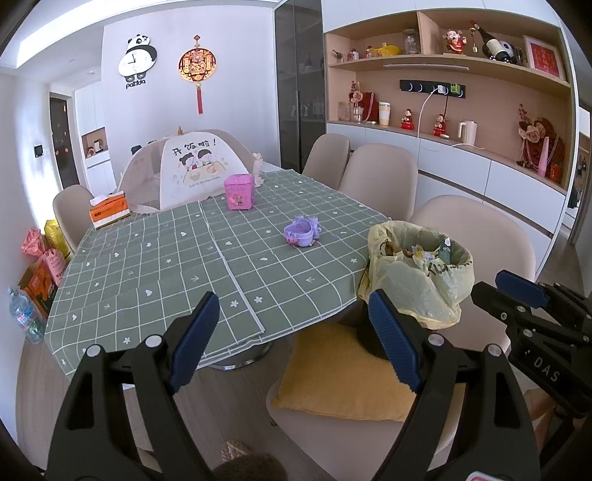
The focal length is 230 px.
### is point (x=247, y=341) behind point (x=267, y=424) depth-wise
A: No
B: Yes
A

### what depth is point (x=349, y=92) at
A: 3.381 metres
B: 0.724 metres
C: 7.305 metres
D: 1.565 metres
D

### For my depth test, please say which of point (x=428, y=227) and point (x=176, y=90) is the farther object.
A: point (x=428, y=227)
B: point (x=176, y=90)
B

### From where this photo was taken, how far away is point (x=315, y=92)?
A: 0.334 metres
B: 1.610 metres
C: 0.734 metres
B

